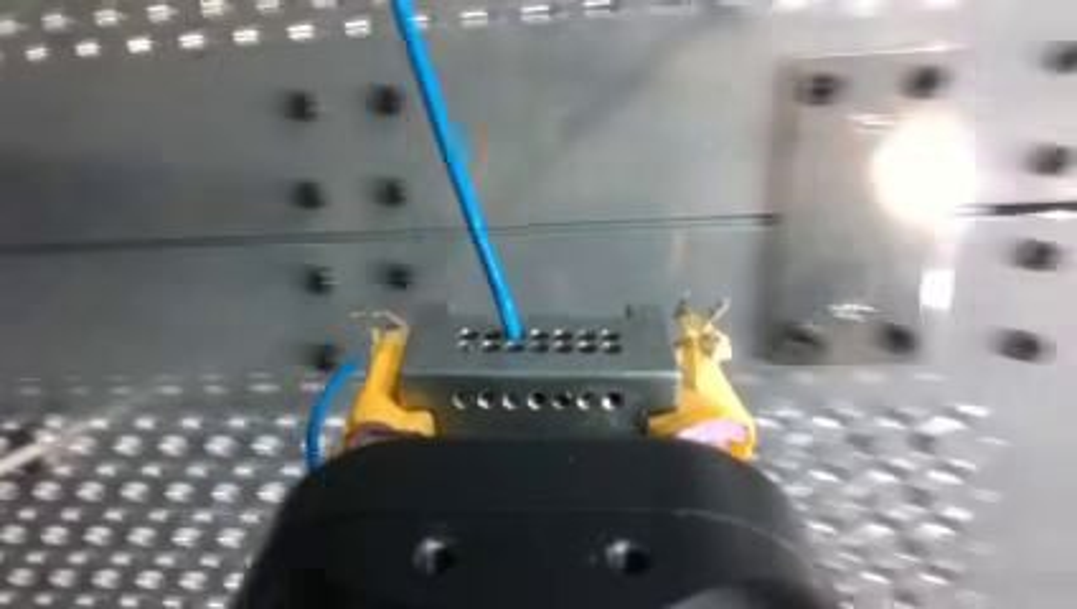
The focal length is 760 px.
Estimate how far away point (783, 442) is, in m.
0.291
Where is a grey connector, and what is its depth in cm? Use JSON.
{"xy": [560, 381], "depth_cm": 11.7}
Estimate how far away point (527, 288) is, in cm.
29.0
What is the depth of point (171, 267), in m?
0.307
